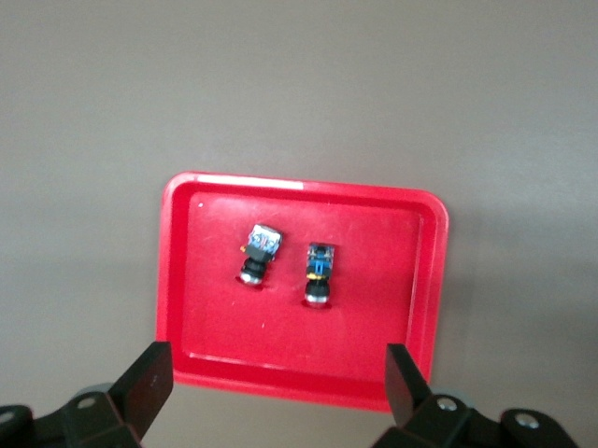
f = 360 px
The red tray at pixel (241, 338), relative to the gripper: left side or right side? left
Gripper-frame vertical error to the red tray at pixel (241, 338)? 10.6cm down
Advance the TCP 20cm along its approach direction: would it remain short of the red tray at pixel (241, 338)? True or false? true
